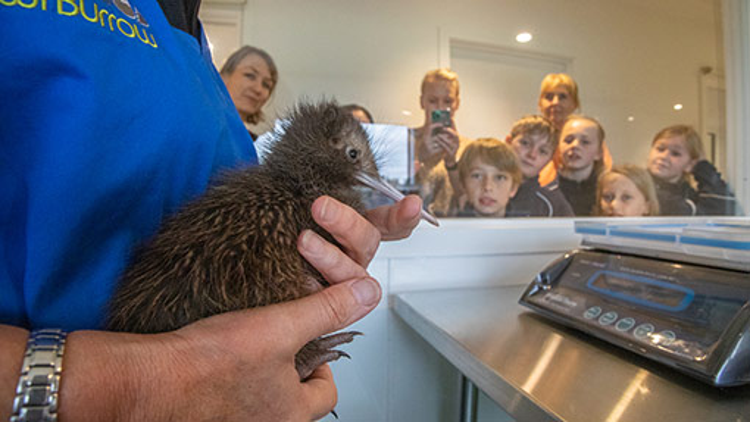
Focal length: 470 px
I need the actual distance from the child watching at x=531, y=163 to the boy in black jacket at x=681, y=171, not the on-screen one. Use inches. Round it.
About 29 inches.

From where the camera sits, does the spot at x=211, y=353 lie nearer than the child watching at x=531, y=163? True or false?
True.

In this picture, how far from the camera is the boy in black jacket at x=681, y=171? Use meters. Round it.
About 2.01 meters.

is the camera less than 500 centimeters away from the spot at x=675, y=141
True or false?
True.

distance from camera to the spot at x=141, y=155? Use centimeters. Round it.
About 63 centimeters.

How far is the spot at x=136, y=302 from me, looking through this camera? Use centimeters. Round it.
About 66 centimeters.

